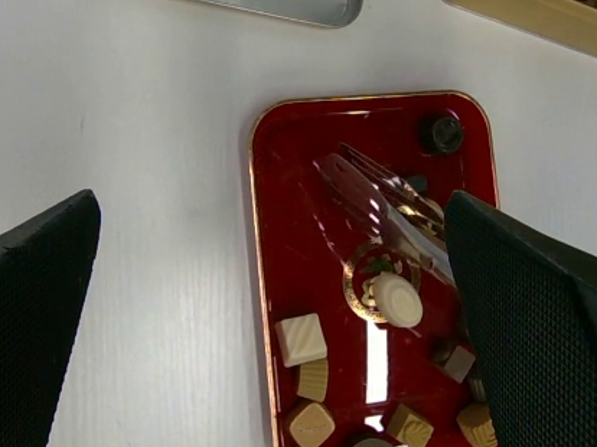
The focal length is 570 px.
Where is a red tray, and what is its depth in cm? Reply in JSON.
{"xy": [316, 257], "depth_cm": 36.0}
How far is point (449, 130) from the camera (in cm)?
37.8
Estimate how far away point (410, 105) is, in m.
0.38
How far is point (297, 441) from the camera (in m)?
0.34
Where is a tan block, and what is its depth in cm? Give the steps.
Pixel: (408, 427)
Opposite edges: (392, 417), (429, 439)
Apparent span = √((429 − 392)² + (439 − 417)²) = 43 px
Real span ≈ 2.6 cm
Distance = focal length × real span / apparent span = 570 × 2.6 / 43 = 34.5 cm
